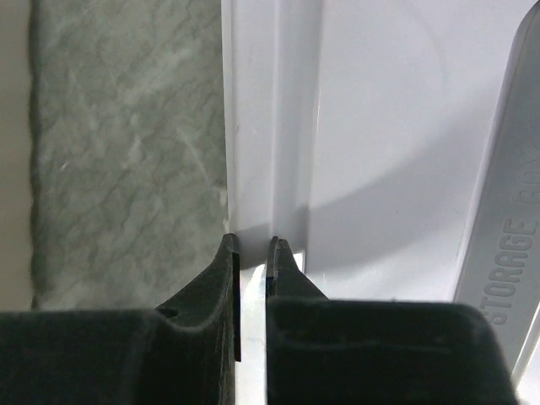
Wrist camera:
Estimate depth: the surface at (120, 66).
6.1 inches

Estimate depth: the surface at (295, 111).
5.7 inches

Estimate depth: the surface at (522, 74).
5.3 inches

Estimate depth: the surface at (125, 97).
6.3 inches

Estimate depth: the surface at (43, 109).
6.7 inches

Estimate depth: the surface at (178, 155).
6.5 inches

